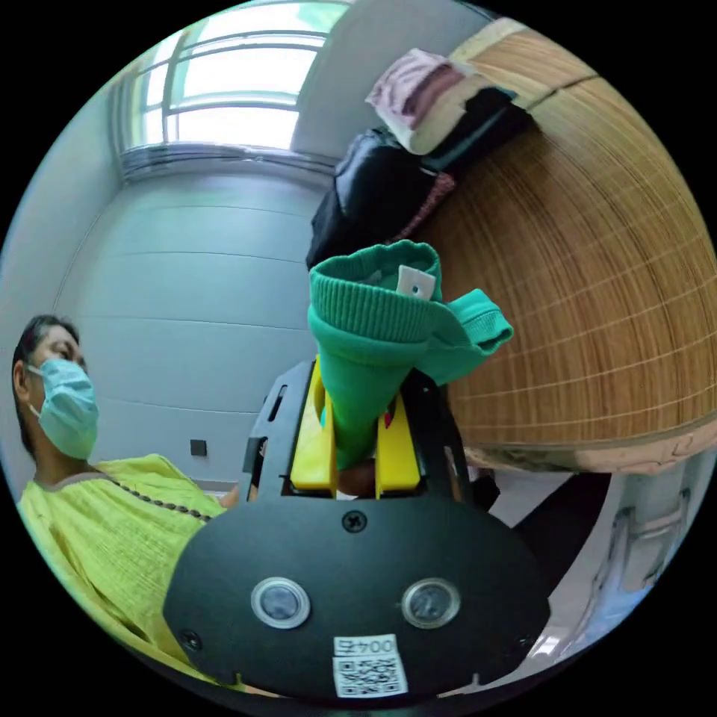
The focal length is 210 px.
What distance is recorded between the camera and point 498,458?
1.059 feet
